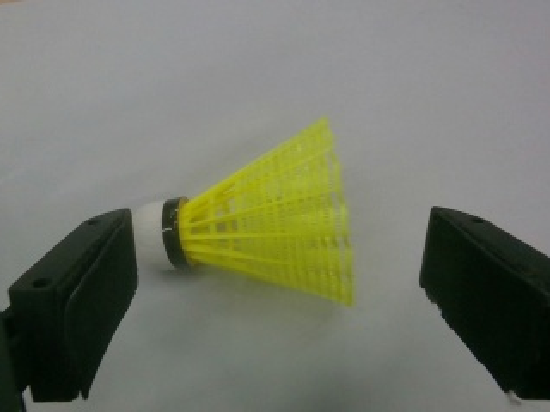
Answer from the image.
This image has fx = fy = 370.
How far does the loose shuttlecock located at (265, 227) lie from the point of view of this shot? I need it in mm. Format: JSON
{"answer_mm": 120}
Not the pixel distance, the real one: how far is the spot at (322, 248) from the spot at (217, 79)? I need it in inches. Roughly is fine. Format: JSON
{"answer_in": 5}
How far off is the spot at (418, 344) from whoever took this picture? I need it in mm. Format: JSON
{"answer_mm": 153}
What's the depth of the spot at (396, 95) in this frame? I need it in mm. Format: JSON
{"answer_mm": 206}
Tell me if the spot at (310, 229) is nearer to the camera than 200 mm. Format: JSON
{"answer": true}
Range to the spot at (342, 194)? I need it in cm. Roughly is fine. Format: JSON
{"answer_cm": 17}
